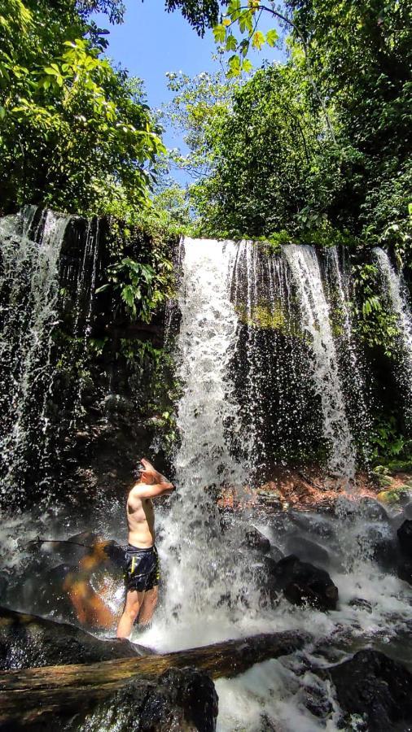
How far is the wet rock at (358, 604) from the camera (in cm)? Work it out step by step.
Endpoints: (348, 601), (371, 609)
Real size ≈ 32.8 cm
Apparent size = √((371 − 348)² + (609 − 601)²) = 24 px
Focal length ≈ 380 px
Depth = focal length × real size ÷ apparent size = 380 × 32.8 ÷ 24 = 519.3 cm
